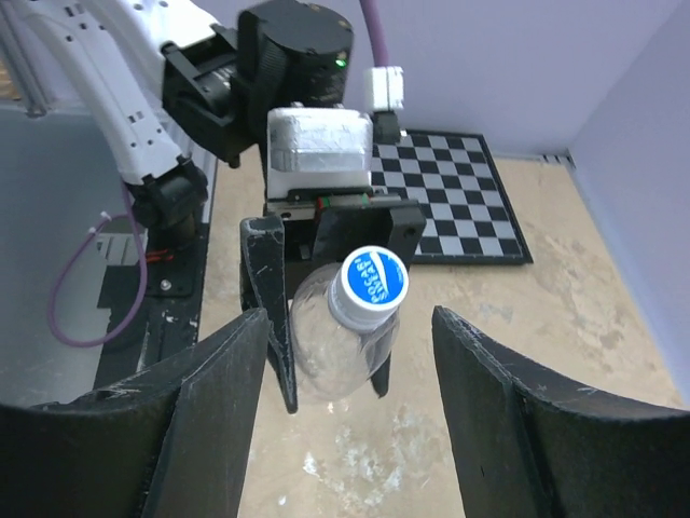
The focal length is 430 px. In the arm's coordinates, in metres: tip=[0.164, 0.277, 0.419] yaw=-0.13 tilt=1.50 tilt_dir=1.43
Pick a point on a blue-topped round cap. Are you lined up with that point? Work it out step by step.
Blue-topped round cap: pixel (370, 278)
Going straight down, the gripper lands at: (292, 487)
Error right in the image ≈ 0.011 m
Error up in the image ≈ 0.026 m
Image right, in the arm's axes = (cos(yaw), sin(yaw)) = (cos(-0.13), sin(-0.13)) = (0.992, -0.130)
Image up, in the arm's axes = (-sin(yaw), cos(yaw)) = (0.130, 0.992)
Move = error right · image right + error up · image up = 0.011 · (0.992, -0.130) + 0.026 · (0.130, 0.992) = (0.014, 0.024) m
Goal = tip + move = (0.164, 0.277) + (0.014, 0.024) = (0.178, 0.301) m
Distance to move = √(0.014² + 0.024²) = 0.028 m
Lined up (within 0.02 m)? 0.028 ≥ 0.02, so no
